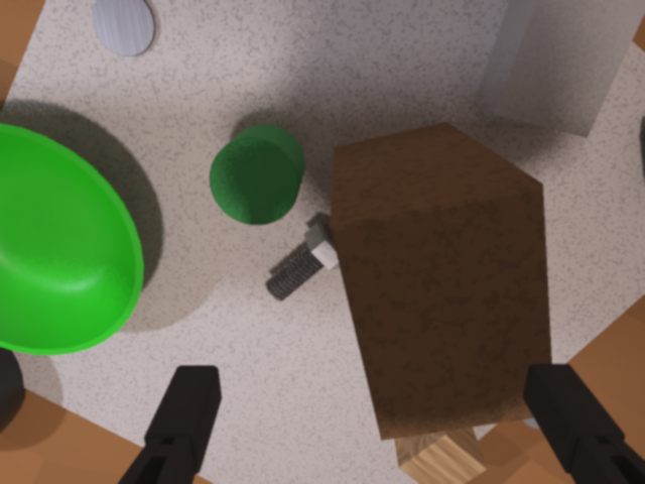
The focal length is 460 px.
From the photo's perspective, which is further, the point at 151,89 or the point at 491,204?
the point at 151,89

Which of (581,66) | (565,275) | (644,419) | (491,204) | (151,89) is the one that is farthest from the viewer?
(644,419)

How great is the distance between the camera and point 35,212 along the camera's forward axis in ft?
0.644

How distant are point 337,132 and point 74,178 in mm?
110

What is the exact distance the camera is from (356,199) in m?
0.114

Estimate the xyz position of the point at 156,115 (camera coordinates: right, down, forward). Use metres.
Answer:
(-0.067, -0.051, 0.183)

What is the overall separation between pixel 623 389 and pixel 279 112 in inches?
8.50

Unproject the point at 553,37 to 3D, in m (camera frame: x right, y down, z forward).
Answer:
(0.073, -0.064, 0.143)

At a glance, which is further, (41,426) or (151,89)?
(41,426)

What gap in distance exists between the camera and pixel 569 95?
0.150 metres

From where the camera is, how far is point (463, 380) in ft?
0.372

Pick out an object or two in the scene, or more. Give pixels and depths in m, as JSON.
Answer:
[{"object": "bowl", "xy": [61, 249], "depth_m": 0.203}, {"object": "coin", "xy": [124, 25], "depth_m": 0.169}, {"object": "cube", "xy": [440, 457], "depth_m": 0.209}, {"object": "box", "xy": [441, 277], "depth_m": 0.103}, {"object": "bolt", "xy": [304, 263], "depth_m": 0.191}, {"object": "cylinder", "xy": [258, 174], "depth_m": 0.158}]

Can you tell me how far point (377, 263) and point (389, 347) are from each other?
0.074ft

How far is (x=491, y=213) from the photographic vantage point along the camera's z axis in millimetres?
97

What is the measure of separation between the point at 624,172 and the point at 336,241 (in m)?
0.150

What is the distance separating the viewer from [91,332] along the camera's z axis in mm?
197

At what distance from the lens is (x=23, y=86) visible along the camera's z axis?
18.0cm

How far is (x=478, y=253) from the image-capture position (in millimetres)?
100
